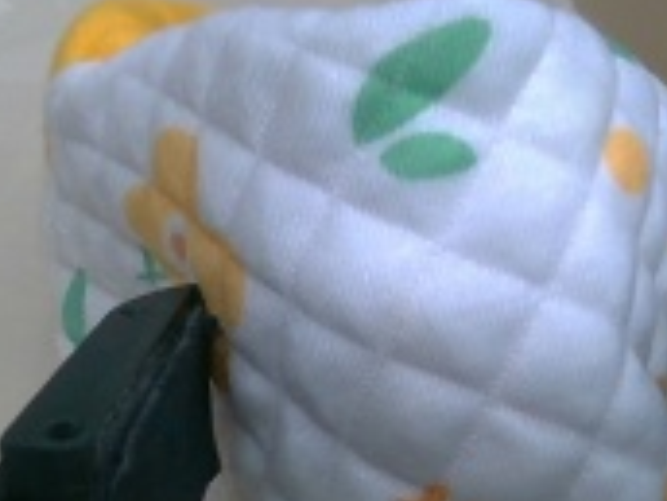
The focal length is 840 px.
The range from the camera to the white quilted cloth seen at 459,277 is 7.6 centimeters.
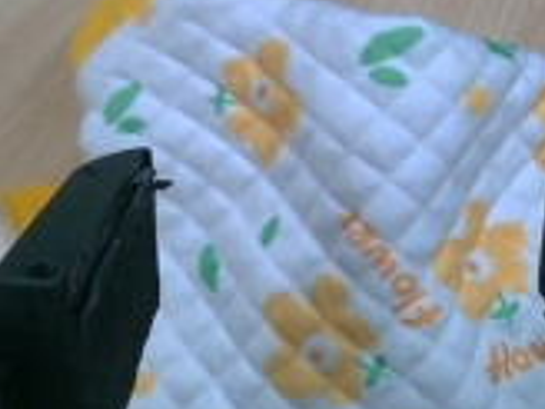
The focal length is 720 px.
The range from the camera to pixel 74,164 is 24.1 centimeters.
